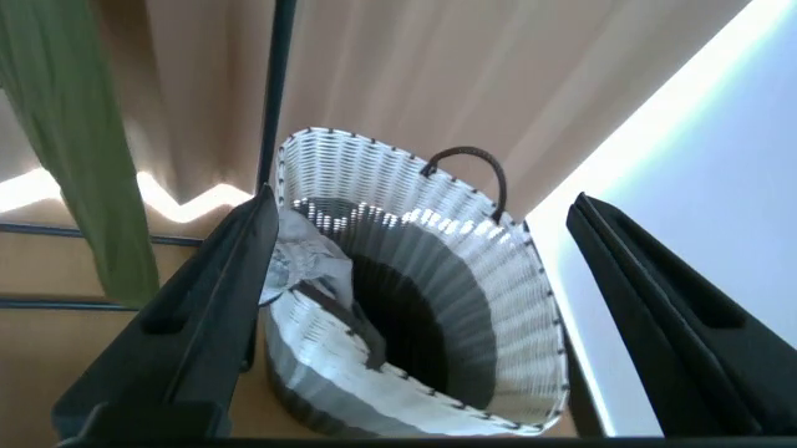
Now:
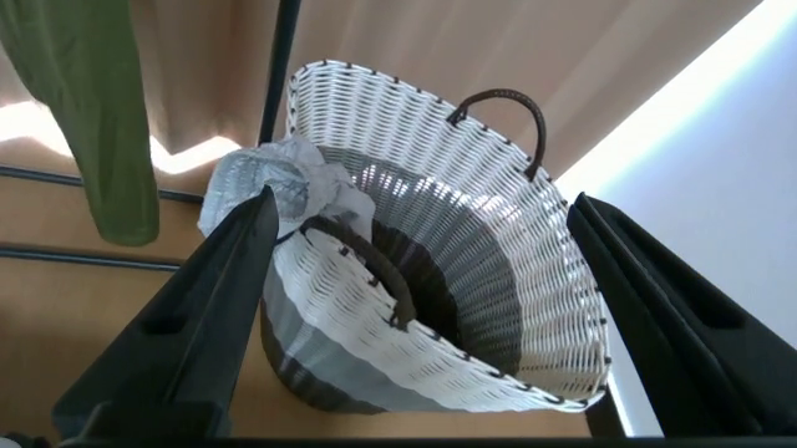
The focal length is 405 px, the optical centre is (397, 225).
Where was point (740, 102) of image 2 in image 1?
[694, 135]
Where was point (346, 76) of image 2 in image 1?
[329, 139]
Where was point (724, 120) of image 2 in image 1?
[682, 151]
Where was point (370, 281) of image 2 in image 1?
[348, 331]
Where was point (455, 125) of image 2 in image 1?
[428, 177]
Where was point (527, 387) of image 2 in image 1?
[487, 416]
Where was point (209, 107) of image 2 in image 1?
[212, 161]
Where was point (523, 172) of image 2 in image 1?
[490, 216]
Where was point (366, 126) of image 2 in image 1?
[351, 179]
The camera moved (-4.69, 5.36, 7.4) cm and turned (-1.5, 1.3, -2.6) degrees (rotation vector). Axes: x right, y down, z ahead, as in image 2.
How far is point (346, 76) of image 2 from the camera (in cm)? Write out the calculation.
Match in image 1: (329, 139)
Lens distortion: small
With the camera's turn undone = (329, 139) rotated by (1.5, -1.3, 2.6) degrees = (323, 124)
Shift in y = 124 − 76 = 48 px
Pixels from centre = 124 − 225 = -101 px
Depth = (focal length × move down − pixels from centre × move ahead) / shift = (405 × 5.36 − (-101) × 7.4) / 48 = (2170.8 − (-747.4)) / 48 = 2918.2 / 48 = 60.8 cm
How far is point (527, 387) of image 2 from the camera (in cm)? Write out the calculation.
Match in image 1: (487, 416)
Lens distortion: small
With the camera's turn undone = (487, 416) rotated by (1.5, -1.3, 2.6) degrees = (468, 406)
Shift in x = 468 − 527 = -59 px
Pixels from centre = 468 − 397 = 71 px
Depth = (focal length × move right − pixels from centre × move ahead) / shift = (405 × (-4.69) − 71 × 7.4) / (-59) = (-1899.45 − 525.4) / (-59) = -2424.85 / (-59) = 41.1 cm
